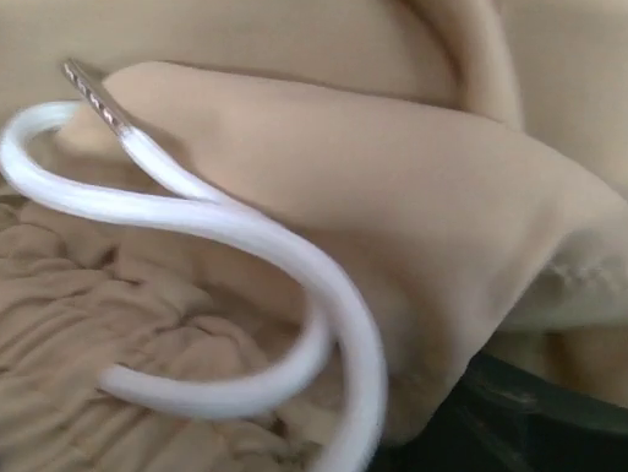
The point at (317, 130) vs the point at (549, 102), which is nearer the lens?
=> The point at (317, 130).
For this image, is the point at (392, 36) less than 50 mm away from the camera? Return a boolean.
=> False
Would the point at (42, 49) be more than 50 mm from the camera in this shot? Return a boolean.
=> True
What's the depth of the point at (489, 285) in this frame? Give it in mm. A rough figure will do.
=> 87 mm.
Let me know the depth of the point at (67, 183). Give it in mm. A rough figure will do.
=> 88 mm.
Is the point at (515, 232) less than 220 mm from the camera? Return a boolean.
=> True
Give the 3D distance separating the point at (549, 102) and the point at (515, 232). Give it in mm. A rough figure will do.
=> 36 mm.
